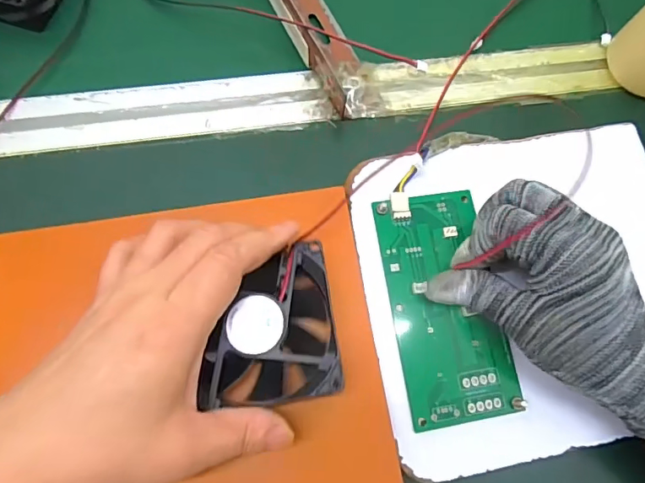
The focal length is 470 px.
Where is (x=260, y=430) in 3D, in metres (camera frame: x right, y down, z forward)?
(-0.028, 0.087, 0.228)

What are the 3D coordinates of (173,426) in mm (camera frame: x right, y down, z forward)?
(-60, 76, 206)

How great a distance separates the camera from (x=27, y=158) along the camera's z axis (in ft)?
1.049

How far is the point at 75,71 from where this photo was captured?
35.3 cm

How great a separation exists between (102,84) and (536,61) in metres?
0.332

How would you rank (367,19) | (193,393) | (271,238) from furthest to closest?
(367,19), (271,238), (193,393)

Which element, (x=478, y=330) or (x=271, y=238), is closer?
(x=271, y=238)

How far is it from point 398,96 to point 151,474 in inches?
10.71

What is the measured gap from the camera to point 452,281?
259 mm

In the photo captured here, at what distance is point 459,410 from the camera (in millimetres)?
264

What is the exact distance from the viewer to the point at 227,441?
21.9cm

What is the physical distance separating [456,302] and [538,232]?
2.42 inches

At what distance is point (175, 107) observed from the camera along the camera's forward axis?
1.091 feet

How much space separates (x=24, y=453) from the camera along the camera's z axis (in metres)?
0.190

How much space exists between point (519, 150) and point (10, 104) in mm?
339

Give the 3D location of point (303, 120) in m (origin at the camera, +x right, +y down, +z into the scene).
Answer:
(-0.012, -0.086, 0.332)

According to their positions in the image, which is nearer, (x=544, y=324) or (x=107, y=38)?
(x=544, y=324)

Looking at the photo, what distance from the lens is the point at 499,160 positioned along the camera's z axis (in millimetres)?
306

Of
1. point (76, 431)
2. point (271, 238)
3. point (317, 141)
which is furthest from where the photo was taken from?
point (317, 141)

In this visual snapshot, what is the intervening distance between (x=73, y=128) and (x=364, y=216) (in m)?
0.202

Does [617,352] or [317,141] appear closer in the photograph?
[617,352]

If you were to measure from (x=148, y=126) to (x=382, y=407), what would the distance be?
9.25 inches

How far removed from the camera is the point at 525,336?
234mm
